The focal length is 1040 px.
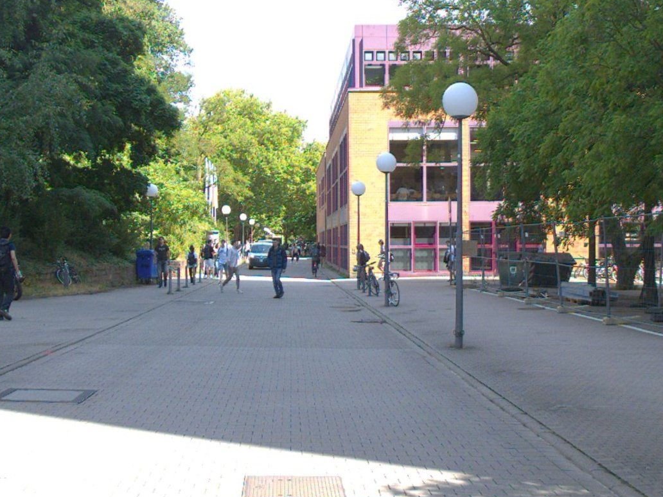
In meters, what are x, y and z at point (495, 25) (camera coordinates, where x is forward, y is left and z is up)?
(36.43, -5.72, 7.45)

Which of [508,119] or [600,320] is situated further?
[508,119]

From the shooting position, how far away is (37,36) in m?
32.7

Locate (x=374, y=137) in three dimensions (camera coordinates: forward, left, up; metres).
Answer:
(53.04, -2.19, 5.44)

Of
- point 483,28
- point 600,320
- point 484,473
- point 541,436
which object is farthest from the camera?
point 483,28

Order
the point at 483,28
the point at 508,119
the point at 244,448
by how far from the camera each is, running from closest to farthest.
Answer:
the point at 244,448 → the point at 508,119 → the point at 483,28

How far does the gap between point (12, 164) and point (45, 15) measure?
1032 cm

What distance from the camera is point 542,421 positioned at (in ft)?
30.5

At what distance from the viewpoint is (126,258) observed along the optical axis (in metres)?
41.9

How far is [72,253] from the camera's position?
3779 centimetres

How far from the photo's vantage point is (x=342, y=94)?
6406cm

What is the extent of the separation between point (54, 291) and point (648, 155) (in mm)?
17948

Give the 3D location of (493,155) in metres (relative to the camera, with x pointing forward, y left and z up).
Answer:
(30.77, -4.80, 2.62)

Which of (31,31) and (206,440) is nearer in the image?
(206,440)

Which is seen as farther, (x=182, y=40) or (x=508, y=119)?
(x=182, y=40)

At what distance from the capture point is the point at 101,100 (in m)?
36.8

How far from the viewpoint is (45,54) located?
32417 mm

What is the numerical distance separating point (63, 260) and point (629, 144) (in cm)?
2216

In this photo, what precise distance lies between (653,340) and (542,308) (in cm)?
779

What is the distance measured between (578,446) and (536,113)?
61.5 feet

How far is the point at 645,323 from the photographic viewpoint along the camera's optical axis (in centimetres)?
1906

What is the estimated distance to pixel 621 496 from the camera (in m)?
6.61

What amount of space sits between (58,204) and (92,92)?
5272 millimetres
